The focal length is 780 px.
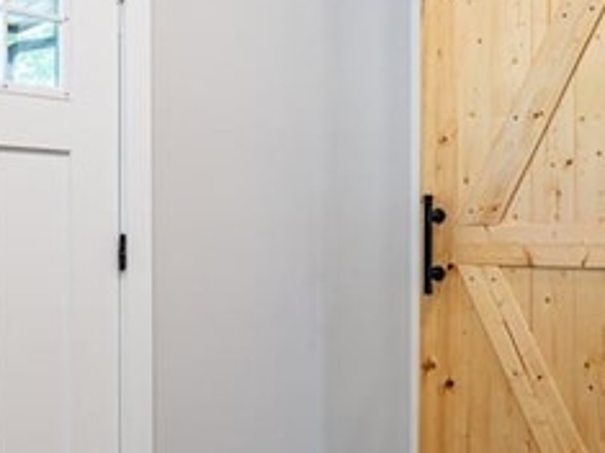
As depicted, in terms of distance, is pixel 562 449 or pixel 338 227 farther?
pixel 338 227

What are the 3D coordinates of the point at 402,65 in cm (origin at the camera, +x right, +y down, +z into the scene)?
(33, -57, 291)

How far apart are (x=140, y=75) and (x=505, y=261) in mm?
1279

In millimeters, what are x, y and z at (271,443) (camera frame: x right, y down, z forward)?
(-126, 797, 2862)

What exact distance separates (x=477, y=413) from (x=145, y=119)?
143cm

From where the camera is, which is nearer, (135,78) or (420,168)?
(135,78)

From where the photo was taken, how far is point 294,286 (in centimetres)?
297

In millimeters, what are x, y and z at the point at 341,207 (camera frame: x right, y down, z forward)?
(126, -72, 3065)

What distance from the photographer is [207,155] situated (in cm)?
264

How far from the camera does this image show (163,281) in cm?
249

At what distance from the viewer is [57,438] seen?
2.17 meters

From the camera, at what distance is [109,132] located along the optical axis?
7.57 ft

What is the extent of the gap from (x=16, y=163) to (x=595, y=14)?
1.70m

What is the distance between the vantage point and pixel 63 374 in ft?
7.16

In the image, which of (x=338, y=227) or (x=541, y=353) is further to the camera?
(x=338, y=227)

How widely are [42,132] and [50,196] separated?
19cm

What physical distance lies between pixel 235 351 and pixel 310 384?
1.42 feet

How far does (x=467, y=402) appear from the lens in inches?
106

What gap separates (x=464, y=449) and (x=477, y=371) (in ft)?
0.87

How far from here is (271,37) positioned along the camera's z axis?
2875 mm

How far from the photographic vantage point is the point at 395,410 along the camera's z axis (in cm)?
292
